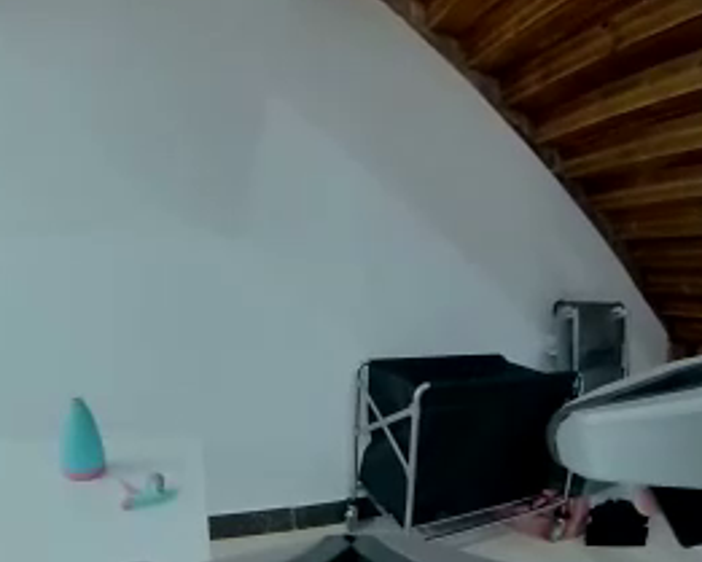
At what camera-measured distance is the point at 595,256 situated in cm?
231.0

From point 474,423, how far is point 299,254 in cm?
94.7

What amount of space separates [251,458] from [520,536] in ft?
4.192

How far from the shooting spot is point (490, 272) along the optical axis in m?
2.000

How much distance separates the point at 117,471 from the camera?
2.042ft

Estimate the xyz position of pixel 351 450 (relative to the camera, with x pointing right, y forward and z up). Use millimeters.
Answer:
(1, 1721, -764)

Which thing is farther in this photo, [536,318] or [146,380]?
[536,318]

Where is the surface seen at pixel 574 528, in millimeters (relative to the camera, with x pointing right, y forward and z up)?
(1034, 1499, -1103)

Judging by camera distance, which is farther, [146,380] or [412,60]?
[412,60]

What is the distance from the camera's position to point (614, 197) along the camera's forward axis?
2.090 m

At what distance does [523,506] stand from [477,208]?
4.727 ft

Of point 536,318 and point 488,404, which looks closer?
point 488,404

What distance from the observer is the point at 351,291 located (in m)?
1.730

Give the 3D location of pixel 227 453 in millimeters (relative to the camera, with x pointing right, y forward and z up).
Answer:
(-514, 1526, -702)

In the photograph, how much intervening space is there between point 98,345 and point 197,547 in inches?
47.14

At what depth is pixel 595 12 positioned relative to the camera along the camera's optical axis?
1.346 m

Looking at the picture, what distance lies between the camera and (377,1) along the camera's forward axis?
180.2cm

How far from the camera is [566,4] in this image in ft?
4.404

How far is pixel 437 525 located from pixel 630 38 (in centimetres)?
203.2

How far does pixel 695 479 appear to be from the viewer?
0.096 m

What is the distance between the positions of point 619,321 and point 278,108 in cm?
217.4
